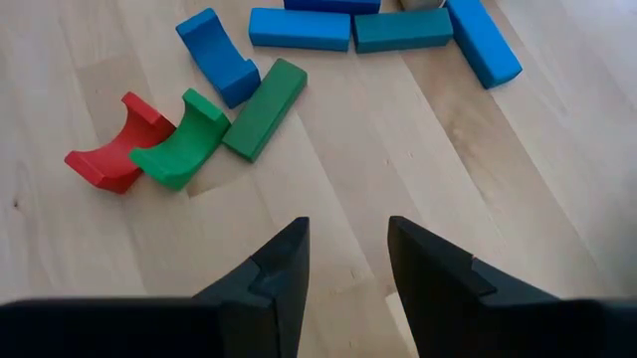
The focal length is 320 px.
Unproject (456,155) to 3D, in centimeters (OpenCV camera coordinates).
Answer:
(10.1, -1.5, 23.4)

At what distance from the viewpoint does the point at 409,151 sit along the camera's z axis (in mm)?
235

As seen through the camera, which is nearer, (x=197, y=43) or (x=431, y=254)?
(x=431, y=254)

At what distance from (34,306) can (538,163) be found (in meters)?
0.278

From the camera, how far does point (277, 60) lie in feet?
0.768

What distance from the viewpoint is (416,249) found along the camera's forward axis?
0.082m

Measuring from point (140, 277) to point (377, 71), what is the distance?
0.224m

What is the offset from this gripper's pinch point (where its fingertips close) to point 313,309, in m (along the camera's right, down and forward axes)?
(-0.013, 0.068, 0.101)

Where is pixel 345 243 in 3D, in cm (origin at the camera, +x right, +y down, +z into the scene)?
(2.0, 4.5, 22.0)

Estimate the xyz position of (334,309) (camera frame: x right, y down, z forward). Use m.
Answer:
(0.012, 0.087, 0.210)

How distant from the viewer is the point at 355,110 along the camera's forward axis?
241mm

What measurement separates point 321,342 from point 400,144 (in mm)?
145

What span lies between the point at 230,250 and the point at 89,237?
0.098m

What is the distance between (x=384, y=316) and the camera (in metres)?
0.210

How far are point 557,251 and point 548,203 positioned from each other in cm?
3.3

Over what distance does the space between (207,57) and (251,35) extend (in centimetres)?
3.6

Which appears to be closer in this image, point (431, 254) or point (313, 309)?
point (431, 254)

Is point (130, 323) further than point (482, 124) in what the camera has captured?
No

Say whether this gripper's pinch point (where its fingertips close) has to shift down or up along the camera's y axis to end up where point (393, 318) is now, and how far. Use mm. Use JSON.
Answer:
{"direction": "down", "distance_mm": 74}

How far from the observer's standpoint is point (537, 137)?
0.238 m

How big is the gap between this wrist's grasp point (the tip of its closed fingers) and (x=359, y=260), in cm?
11.6

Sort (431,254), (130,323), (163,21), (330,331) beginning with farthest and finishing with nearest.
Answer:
1. (163,21)
2. (330,331)
3. (431,254)
4. (130,323)

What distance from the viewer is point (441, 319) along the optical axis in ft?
0.235

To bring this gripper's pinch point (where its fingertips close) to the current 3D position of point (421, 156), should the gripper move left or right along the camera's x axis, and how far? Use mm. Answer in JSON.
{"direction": "right", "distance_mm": 65}

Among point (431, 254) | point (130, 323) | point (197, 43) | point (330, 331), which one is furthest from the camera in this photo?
point (197, 43)

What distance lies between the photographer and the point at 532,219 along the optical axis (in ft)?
0.737

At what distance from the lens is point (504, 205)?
0.227 meters
